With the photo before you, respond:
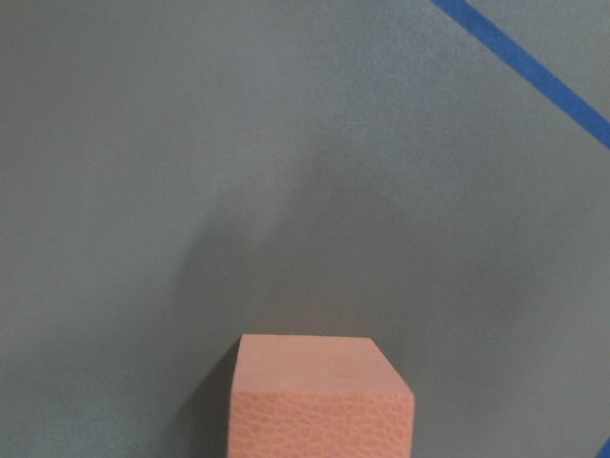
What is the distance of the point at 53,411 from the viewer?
198 millimetres

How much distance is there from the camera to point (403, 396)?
0.143 m

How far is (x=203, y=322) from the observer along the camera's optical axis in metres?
0.200

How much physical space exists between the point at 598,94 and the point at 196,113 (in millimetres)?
188

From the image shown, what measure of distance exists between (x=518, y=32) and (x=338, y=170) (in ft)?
0.346

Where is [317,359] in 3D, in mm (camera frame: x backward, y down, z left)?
(-173, 52, -5)

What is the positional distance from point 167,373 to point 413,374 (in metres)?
0.115

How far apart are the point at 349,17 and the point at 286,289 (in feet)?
0.413

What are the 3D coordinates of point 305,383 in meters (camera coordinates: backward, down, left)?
(-0.148, 0.052, 0.000)

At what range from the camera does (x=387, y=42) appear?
0.653ft

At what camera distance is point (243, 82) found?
19.5 centimetres

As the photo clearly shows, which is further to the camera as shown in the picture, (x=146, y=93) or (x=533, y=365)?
(x=533, y=365)

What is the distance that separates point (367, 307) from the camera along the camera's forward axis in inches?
8.11

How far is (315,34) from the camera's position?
0.196 m

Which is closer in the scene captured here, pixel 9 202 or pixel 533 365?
pixel 9 202

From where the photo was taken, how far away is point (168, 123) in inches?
7.61

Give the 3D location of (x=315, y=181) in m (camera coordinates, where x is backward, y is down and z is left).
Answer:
(-0.200, -0.021, -0.005)

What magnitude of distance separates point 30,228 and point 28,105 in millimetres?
53

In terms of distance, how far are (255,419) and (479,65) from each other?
0.584 feet

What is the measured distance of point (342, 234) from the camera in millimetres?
203
